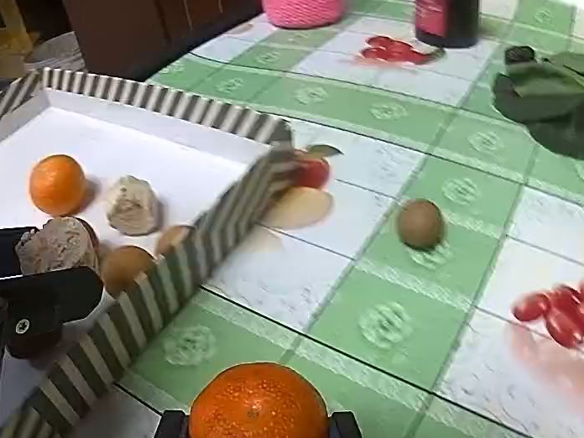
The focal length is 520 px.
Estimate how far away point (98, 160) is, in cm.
30.7
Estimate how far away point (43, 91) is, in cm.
35.0
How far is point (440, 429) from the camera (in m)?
0.174
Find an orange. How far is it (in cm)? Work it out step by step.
Pixel: (257, 421)
Endpoints: (189, 432), (326, 432)
Apparent size = 326 − 189 = 137 px
Actual size ≈ 3.0 cm
Depth = focal length × actual size ÷ apparent size = 520 × 3.0 ÷ 137 = 11.4 cm
